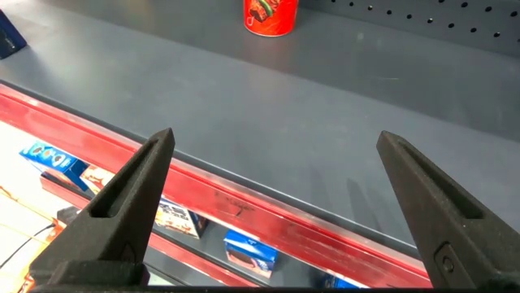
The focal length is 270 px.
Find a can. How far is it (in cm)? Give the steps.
Pixel: (270, 15)
Edges: (244, 18), (295, 18)
Apparent span = 295 - 244 = 51 px
Actual span: about 6.7 cm
Distance = focal length * actual span / apparent span = 270 * 6.7 / 51 = 35.5 cm
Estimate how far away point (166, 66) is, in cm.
30.3
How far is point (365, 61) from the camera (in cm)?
31.2
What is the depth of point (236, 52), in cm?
31.8
